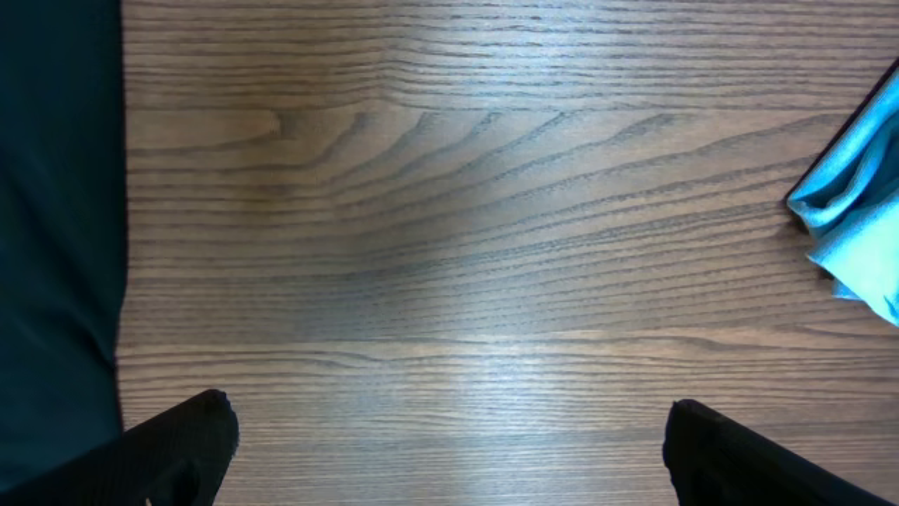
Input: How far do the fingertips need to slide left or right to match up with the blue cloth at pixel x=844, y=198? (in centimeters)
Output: right by 20.5
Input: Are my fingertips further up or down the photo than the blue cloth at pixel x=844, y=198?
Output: down
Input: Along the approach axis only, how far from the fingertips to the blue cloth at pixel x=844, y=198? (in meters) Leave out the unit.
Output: 0.153
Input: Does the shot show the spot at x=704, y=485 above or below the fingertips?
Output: below
